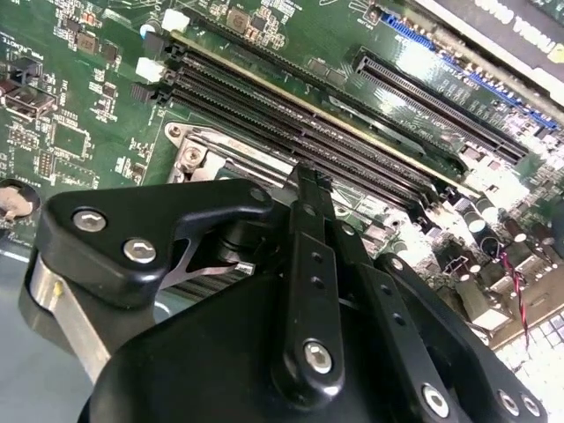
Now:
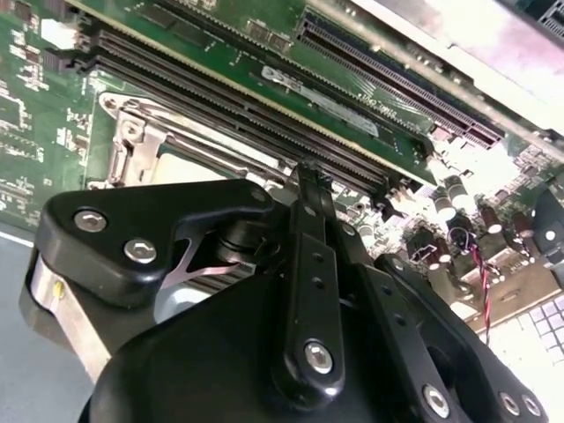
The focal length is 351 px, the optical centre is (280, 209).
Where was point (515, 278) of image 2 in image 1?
[540, 284]
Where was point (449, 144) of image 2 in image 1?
[478, 163]
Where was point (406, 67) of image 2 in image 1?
[446, 95]
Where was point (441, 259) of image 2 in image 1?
[472, 270]
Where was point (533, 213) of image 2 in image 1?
[549, 224]
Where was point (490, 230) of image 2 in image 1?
[516, 239]
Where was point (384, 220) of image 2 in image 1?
[425, 233]
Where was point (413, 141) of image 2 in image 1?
[450, 159]
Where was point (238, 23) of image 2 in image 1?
[301, 60]
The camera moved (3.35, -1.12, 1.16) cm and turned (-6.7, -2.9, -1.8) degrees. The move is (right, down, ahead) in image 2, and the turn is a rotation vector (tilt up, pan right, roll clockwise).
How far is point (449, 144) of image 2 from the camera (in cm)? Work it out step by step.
In image 1: (478, 163)
Lens distortion: small
With the camera's turn undone = (478, 163) rotated by (6.7, 2.9, 1.8) degrees = (509, 125)
Disparity in x = 509 - 449 = 60 px
Pixels from centre = 509 - 280 = 229 px
Depth = (focal length * move right - pixels from centre * move ahead) / disparity = (351 * 3.35 - 229 * 1.16) / 60 = (1175.85 - 265.64) / 60 = 910.21 / 60 = 15.2 cm
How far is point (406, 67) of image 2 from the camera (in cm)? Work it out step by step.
In image 1: (446, 95)
Lens distortion: small
With the camera's turn undone = (446, 95) rotated by (6.7, 2.9, 1.8) degrees = (481, 50)
Disparity in x = 481 - 406 = 75 px
Pixels from centre = 481 - 280 = 201 px
Depth = (focal length * move right - pixels from centre * move ahead) / disparity = (351 * 3.35 - 201 * 1.16) / 75 = (1175.85 - 233.16) / 75 = 942.69 / 75 = 12.6 cm
